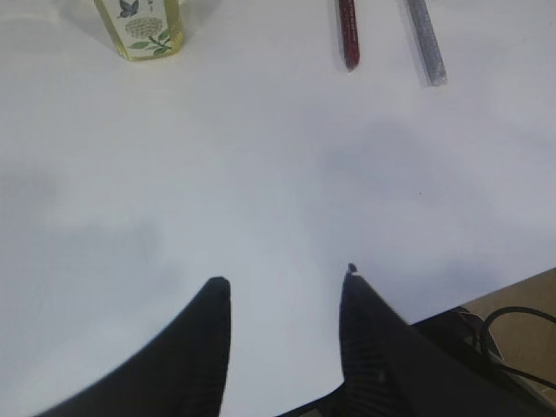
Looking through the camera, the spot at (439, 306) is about 36 centimetres away.
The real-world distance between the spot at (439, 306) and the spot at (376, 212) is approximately 9 centimetres.
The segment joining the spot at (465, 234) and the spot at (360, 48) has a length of 20 centimetres.
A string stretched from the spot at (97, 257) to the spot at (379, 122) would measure 27 centimetres.
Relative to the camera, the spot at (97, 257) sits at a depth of 34 centimetres.
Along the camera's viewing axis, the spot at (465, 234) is 38 centimetres out.
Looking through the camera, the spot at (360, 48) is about 41 centimetres away.
